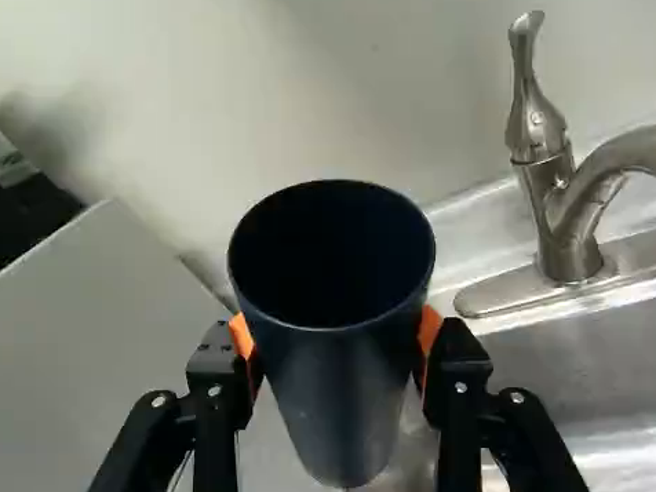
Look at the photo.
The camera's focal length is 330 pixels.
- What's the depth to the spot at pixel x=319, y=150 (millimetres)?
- About 439 mm.
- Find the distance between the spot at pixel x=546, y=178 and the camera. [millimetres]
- It's roughly 285 mm from the lens.
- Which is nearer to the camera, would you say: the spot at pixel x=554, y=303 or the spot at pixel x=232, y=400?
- The spot at pixel x=232, y=400 is the nearer one.
